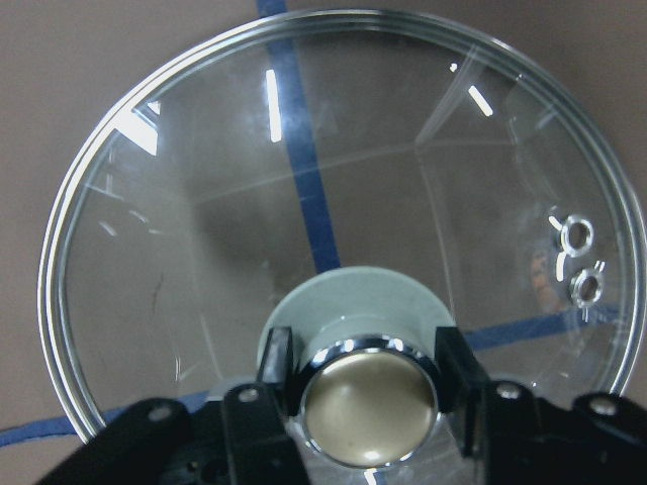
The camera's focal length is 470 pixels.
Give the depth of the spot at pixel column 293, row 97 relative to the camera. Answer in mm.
178mm.

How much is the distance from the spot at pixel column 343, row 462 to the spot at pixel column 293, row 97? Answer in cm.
12.7cm.

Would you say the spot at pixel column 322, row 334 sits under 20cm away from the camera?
Yes.

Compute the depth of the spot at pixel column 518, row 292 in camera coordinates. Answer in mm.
204mm.

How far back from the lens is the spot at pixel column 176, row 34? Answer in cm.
17.1cm.

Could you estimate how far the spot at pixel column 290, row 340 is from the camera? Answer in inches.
5.7in.

